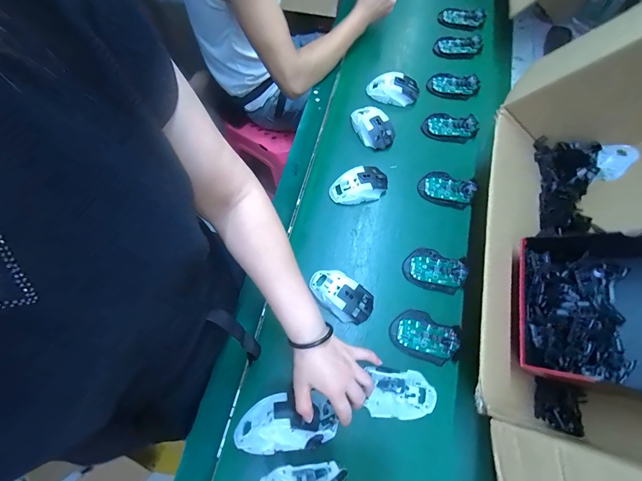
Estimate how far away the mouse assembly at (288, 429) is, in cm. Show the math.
Opposite edges: (233, 437), (338, 420)
Real size ≈ 14.8 cm
Apparent size = √((338 - 233)² + (437 - 420)²) = 106 px
Focal length ≈ 300 px
Depth = focal length · real size / apparent size = 300 · 14.8 / 106 = 41.9 cm
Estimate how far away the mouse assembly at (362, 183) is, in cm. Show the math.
Opposite edges: (328, 191), (387, 179)
Real size ≈ 11.9 cm
Apparent size = √((387 - 328)² + (191 - 179)²) = 60 px
Depth = focal length · real size / apparent size = 300 · 11.9 / 60 = 59.5 cm
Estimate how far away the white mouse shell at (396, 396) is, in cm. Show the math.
Opposite edges: (365, 401), (437, 401)
Real size ≈ 10.8 cm
Apparent size = 437 - 365 = 72 px
Depth = focal length · real size / apparent size = 300 · 10.8 / 72 = 45.0 cm
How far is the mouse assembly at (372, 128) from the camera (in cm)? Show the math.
Opposite edges: (353, 129), (393, 129)
Real size ≈ 8.9 cm
Apparent size = 393 - 353 = 40 px
Depth = focal length · real size / apparent size = 300 · 8.9 / 40 = 66.8 cm
